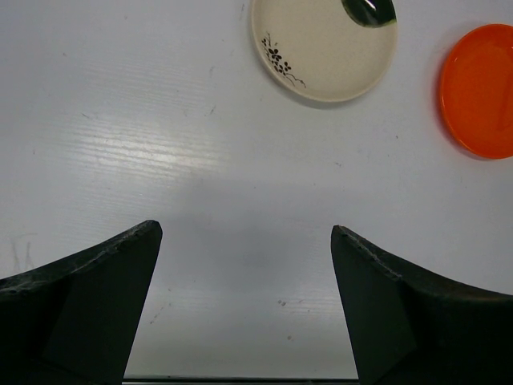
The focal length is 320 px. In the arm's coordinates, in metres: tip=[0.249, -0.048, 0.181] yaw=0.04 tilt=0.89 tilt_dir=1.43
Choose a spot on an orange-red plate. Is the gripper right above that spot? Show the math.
Orange-red plate: pixel (476, 79)
Going straight down, the gripper lands at: (214, 210)
Offset right in the image ≈ 0.299 m
Offset up in the image ≈ 0.151 m
Image right, in the arm's axes = (cos(yaw), sin(yaw)) = (cos(0.04), sin(0.04)) = (0.999, 0.040)
Image up, in the arm's axes = (-sin(yaw), cos(yaw)) = (-0.040, 0.999)
Move = offset right × image right + offset up × image up = 0.299 × (0.999, 0.040) + 0.151 × (-0.040, 0.999) = (0.293, 0.163) m
Target = tip + move = (0.249, -0.048) + (0.293, 0.163) = (0.542, 0.115) m
Distance to move = √(0.293² + 0.163²) = 0.335 m
Lined up (within 0.02 m)? 0.335 ≥ 0.02, so no
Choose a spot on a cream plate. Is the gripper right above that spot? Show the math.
Cream plate: pixel (329, 50)
Going straight down, the gripper lands at: (214, 210)
Offset right in the image ≈ 0.114 m
Offset up in the image ≈ 0.166 m
Image right, in the arm's axes = (cos(yaw), sin(yaw)) = (cos(0.04), sin(0.04)) = (0.999, 0.040)
Image up, in the arm's axes = (-sin(yaw), cos(yaw)) = (-0.040, 0.999)
Move = offset right × image right + offset up × image up = 0.114 × (0.999, 0.040) + 0.166 × (-0.040, 0.999) = (0.107, 0.170) m
Target = tip + move = (0.249, -0.048) + (0.107, 0.170) = (0.356, 0.122) m
Distance to move = √(0.107² + 0.170²) = 0.201 m
Lined up (within 0.02 m)? 0.201 ≥ 0.02, so no
